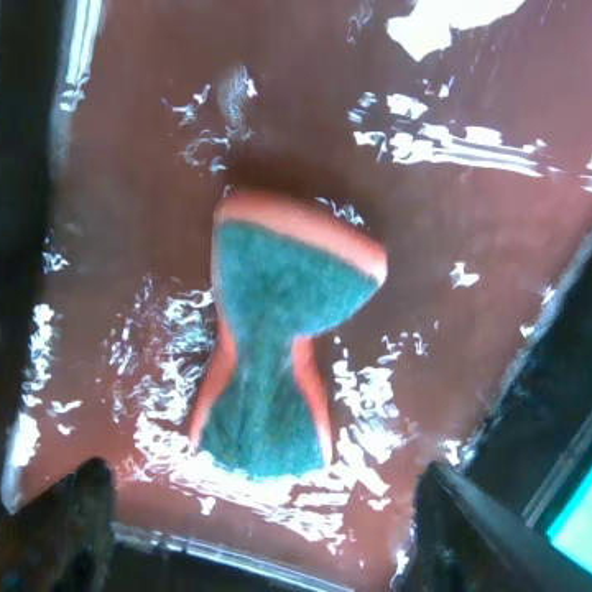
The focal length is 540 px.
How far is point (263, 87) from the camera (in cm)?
15.9
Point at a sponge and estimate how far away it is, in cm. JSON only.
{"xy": [282, 331], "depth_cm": 16.0}
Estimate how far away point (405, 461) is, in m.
0.21
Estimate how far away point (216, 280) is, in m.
0.16
